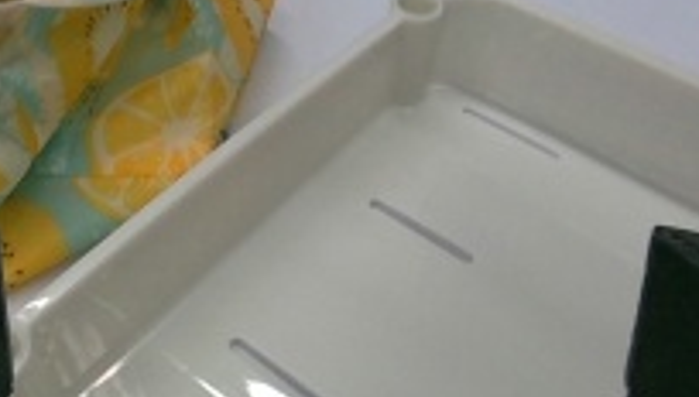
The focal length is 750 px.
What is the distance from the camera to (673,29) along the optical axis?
1.002 ft

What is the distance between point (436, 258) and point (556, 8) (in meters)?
0.14

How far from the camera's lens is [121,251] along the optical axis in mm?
168

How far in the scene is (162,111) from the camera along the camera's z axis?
0.21 m

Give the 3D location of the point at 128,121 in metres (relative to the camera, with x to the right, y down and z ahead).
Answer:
(-0.063, -0.022, 0.205)

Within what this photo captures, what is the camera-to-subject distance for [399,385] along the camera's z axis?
191mm

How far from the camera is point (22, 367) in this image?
0.15 meters

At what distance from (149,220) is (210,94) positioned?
0.170 feet

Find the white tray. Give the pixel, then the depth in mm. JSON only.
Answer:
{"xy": [563, 251], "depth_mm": 225}

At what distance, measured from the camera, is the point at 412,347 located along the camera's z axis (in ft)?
0.65

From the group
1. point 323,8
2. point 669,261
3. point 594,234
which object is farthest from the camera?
point 323,8

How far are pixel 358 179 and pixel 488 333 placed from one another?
0.204 feet

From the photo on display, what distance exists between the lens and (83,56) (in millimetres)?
196

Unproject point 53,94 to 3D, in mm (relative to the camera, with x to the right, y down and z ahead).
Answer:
(-78, -28, 188)

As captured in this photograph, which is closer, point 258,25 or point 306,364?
point 306,364

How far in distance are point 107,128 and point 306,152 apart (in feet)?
0.19

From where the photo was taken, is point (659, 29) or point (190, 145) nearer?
point (190, 145)

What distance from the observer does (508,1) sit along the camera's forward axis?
0.24 meters
